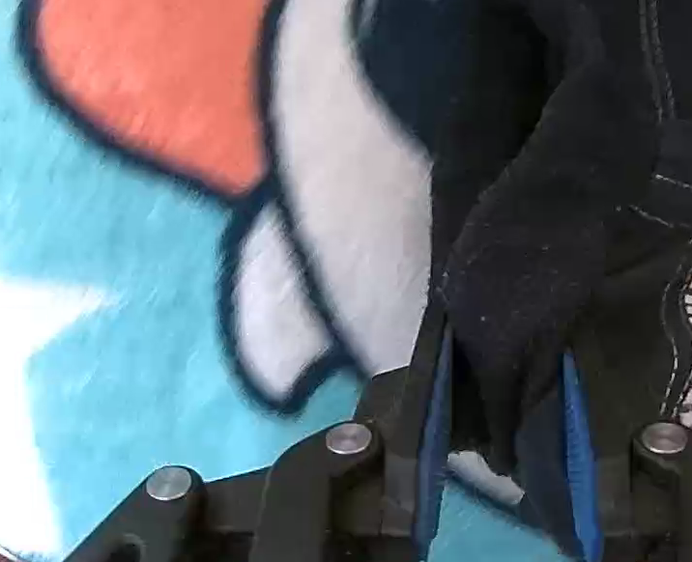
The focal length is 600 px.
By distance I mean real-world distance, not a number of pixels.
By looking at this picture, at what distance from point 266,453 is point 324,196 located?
0.267 ft

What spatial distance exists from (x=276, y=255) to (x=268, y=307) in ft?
0.052

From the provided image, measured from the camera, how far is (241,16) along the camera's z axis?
0.579 feet

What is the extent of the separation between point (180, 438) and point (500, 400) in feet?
0.356

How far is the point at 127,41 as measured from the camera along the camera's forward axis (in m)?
0.169

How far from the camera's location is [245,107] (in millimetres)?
177

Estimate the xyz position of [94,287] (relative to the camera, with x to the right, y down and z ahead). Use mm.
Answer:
(-77, 5, 170)

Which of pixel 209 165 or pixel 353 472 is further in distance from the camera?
pixel 209 165

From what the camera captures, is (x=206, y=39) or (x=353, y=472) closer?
(x=353, y=472)

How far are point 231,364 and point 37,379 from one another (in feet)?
0.211

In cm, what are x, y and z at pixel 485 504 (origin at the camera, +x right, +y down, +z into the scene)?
(4.4, 7.9, 19.3)

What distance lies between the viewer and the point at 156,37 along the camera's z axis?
0.560 feet

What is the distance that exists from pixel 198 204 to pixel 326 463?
11.4 cm

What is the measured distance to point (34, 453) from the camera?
0.548 ft

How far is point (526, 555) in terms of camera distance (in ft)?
0.643

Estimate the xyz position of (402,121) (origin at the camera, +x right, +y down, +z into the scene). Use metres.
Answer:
(0.018, -0.052, 0.188)

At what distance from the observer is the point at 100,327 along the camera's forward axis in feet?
0.561

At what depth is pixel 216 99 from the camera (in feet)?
0.575

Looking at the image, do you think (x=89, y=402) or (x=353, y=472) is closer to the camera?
(x=353, y=472)

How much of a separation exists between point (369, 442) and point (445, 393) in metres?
0.019

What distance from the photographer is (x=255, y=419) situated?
7.03 inches
